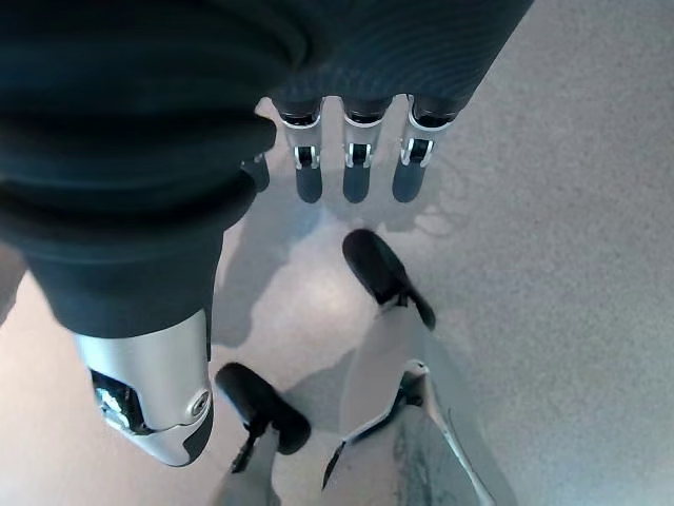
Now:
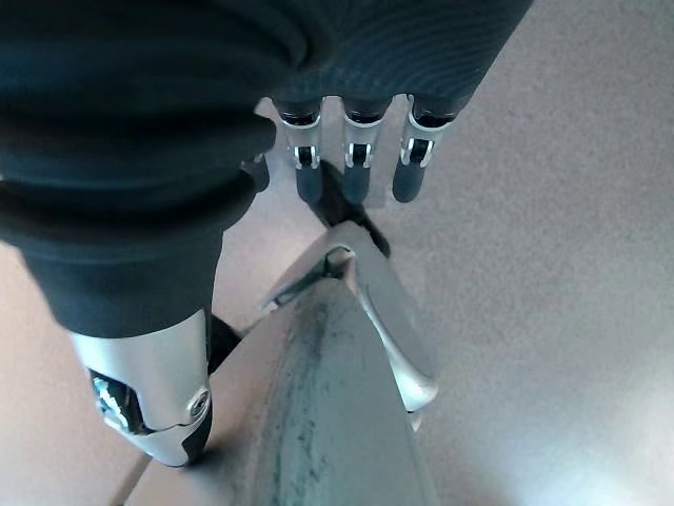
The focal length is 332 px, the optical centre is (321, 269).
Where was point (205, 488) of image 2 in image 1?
out of view
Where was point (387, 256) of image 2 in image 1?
[432, 324]
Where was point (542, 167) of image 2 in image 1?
[595, 239]
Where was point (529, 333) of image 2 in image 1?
[589, 411]
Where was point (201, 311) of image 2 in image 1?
on the gripper
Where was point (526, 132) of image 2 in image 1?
[575, 205]
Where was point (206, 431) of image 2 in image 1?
on the gripper
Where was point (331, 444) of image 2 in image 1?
out of view
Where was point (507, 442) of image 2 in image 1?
out of view
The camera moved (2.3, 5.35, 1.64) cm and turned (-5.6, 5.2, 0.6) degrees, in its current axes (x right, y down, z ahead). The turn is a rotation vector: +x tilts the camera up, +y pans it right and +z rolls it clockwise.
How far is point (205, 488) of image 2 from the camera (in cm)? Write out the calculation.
Match in image 1: out of view, so can't triangulate
Depth by eye ~ 8.8 cm
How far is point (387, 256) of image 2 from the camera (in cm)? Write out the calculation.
Match in image 1: (432, 324)
Lens distortion: small
Corrected for the turn = (432, 324) rotated by (5.6, -5.2, -0.6) degrees = (399, 289)
Disparity in y = 289 - 256 = 33 px
Pixels from centre = 289 - 269 = 20 px
Depth = (focal length * move down - pixels from centre * move ahead) / disparity = (332 * 5.35 - 20 * 1.64) / 33 = (1776.2 - 32.8) / 33 = 1743.4 / 33 = 52.8 cm
